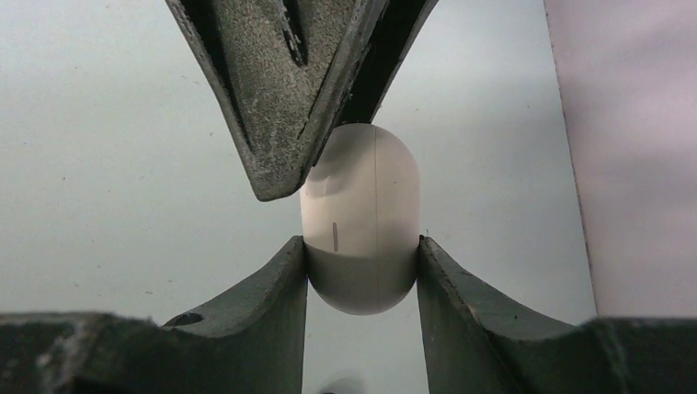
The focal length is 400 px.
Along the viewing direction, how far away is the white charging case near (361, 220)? Approx. 0.124m.
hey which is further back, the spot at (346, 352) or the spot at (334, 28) The spot at (346, 352).
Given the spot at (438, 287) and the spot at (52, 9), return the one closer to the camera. The spot at (438, 287).
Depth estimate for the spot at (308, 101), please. Approx. 0.092m.
